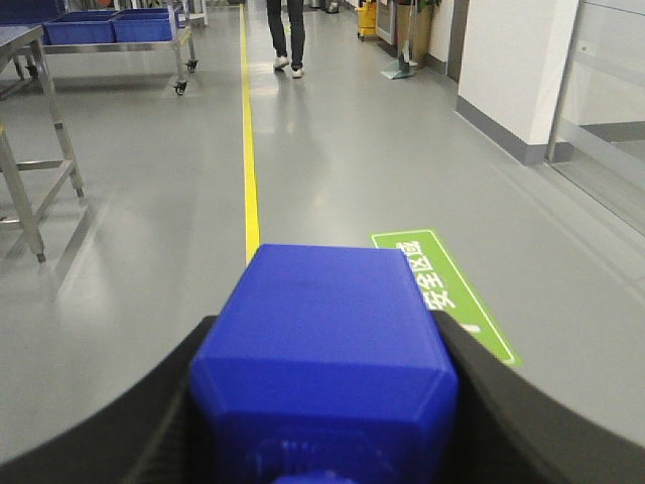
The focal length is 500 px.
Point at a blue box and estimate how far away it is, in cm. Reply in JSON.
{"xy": [324, 372], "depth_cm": 8.5}
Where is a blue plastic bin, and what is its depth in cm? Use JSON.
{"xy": [133, 27], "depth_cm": 371.1}
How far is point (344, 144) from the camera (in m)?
2.939
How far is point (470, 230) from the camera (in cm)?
207.8
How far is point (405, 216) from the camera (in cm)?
218.5
